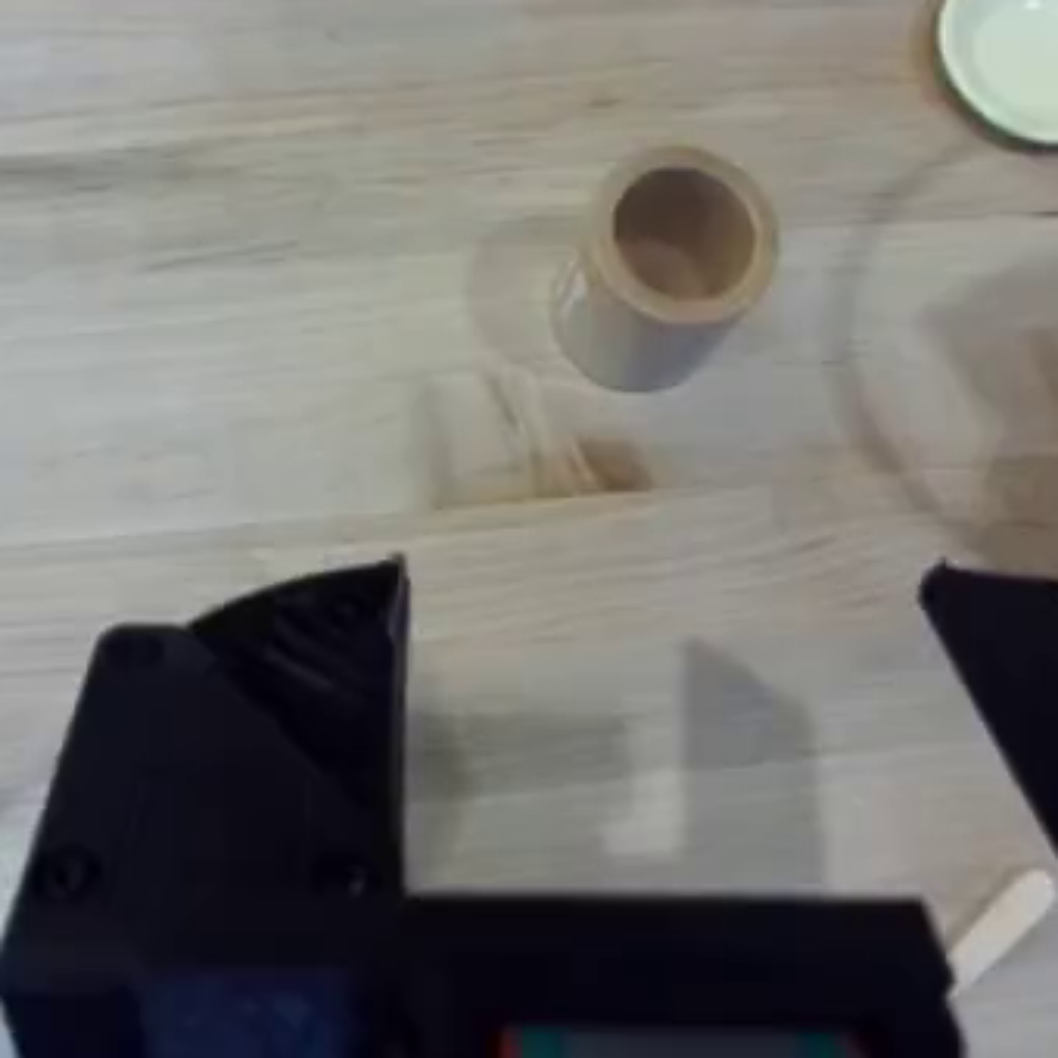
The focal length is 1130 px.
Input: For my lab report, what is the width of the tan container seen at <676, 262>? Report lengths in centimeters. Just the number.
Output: 5.2
